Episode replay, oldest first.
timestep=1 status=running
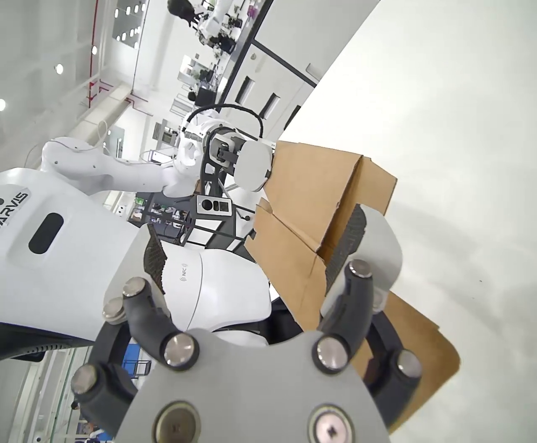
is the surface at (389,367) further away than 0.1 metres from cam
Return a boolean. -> false
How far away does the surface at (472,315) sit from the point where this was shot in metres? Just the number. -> 0.195
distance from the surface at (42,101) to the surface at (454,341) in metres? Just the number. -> 6.533
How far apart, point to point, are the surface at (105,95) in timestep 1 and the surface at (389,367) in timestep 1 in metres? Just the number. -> 7.413
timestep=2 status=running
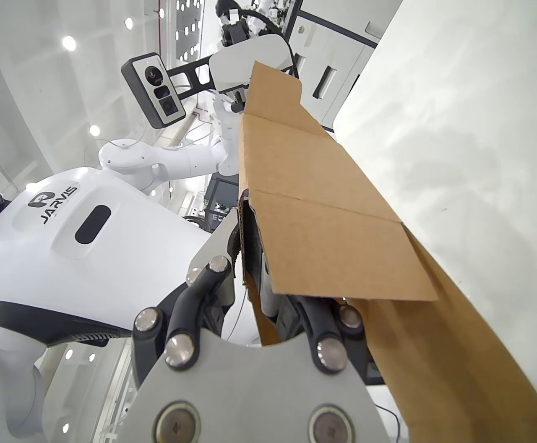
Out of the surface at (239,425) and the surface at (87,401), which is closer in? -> surface at (239,425)
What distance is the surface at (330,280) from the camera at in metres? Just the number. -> 0.081
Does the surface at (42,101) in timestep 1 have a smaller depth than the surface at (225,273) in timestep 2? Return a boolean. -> false
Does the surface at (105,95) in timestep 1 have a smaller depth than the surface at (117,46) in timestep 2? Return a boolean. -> false
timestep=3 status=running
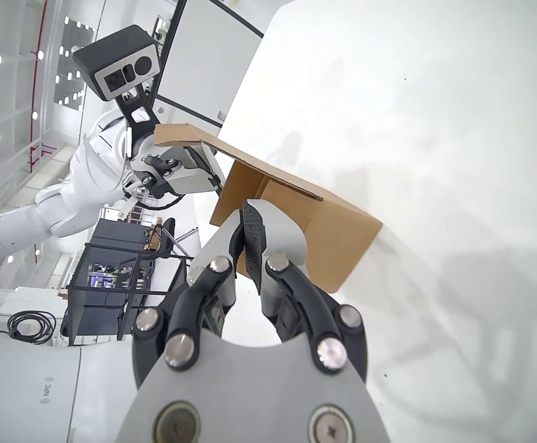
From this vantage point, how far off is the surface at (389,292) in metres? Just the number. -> 0.151
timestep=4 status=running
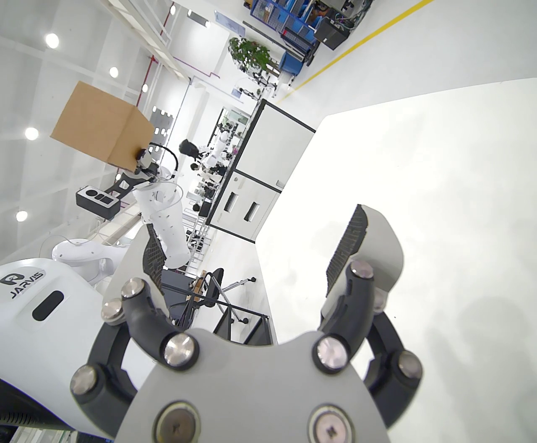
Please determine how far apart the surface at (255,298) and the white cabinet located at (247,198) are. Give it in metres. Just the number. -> 1.485
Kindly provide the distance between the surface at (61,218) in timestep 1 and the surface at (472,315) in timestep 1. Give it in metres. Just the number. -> 0.554
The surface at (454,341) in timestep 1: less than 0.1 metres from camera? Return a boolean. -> false
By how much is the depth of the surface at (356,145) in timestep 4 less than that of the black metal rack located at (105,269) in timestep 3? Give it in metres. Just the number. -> 3.570
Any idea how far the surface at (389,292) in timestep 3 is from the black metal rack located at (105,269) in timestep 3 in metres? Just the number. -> 5.290
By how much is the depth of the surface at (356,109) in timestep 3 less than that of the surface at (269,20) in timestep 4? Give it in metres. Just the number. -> 3.146
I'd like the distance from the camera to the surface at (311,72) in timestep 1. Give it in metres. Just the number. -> 0.784
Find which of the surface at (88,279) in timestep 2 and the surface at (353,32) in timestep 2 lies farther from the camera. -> surface at (353,32) in timestep 2
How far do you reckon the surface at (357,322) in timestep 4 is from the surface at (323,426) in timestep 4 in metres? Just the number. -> 0.028
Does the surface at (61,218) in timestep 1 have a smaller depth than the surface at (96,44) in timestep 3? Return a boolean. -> false
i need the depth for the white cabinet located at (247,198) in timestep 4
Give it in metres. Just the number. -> 1.110
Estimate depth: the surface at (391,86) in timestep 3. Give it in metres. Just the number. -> 0.186
